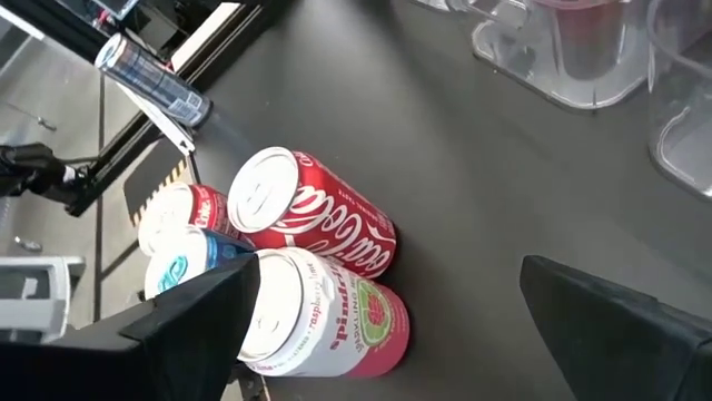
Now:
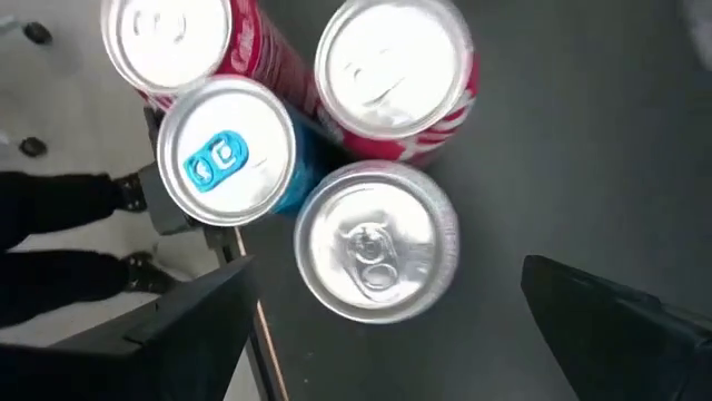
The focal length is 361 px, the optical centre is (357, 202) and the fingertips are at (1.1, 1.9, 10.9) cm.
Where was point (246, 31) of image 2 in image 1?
[204, 207]
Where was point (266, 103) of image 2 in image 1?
[197, 233]
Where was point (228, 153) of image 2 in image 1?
[178, 268]
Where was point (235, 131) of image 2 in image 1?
[183, 255]
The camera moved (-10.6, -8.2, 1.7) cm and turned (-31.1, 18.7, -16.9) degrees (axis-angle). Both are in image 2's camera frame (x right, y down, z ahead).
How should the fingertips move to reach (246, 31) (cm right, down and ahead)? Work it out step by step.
Same point in image 1: (204, 207)
Lens distortion: small
With the camera's turn undone = (204, 207) rotated by (31.1, -18.7, 16.9) degrees = (19, -137)
Shift in x = 19 - 246 = -227 px
Pixels from centre = 19 - 357 = -338 px
Depth = (focal length * move right - pixels from centre * move ahead) / shift = (361 * (-10.6) - (-338) * 1.7) / (-227) = (-3826.6 - (-574.6)) / (-227) = -3252 / (-227) = 14.3 cm
Right of the camera = (x - centre x) * depth / focal length = (246 - 357) * 14.3 / 361 = -4.4 cm
Down from the camera = (y - centre y) * depth / focal length = (31 - 202) * 14.3 / 361 = -6.8 cm
Offset = (right, down, depth) - fingertips = (-4.4, -6.8, 14.3) - (1.1, 1.9, 10.9) = (-5.5, -8.7, 3.4) cm
Between the fingers? no
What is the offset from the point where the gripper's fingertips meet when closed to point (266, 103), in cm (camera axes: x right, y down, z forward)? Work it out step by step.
Same point in image 1: (197, 233)
Lens distortion: small
With the camera's turn undone = (197, 233) rotated by (31.1, -18.7, 16.9) degrees = (8, -95)
Shift in x = 8 - 266 = -258 px
Pixels from centre = 8 - 357 = -349 px
Depth = (focal length * move right - pixels from centre * move ahead) / shift = (361 * (-10.6) - (-349) * 1.7) / (-258) = (-3826.6 - (-593.3)) / (-258) = -3233.3 / (-258) = 12.5 cm
Right of the camera = (x - centre x) * depth / focal length = (266 - 357) * 12.5 / 361 = -3.2 cm
Down from the camera = (y - centre y) * depth / focal length = (103 - 202) * 12.5 / 361 = -3.4 cm
Offset = (right, down, depth) - fingertips = (-3.2, -3.4, 12.5) - (1.1, 1.9, 10.9) = (-4.3, -5.3, 1.6) cm
Between the fingers? no
